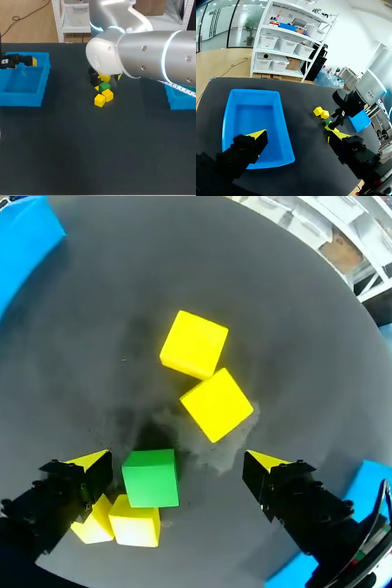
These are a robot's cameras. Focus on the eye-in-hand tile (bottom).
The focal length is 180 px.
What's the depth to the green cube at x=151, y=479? About 8.5cm.
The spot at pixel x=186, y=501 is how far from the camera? About 11.7cm.
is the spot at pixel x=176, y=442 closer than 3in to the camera No.
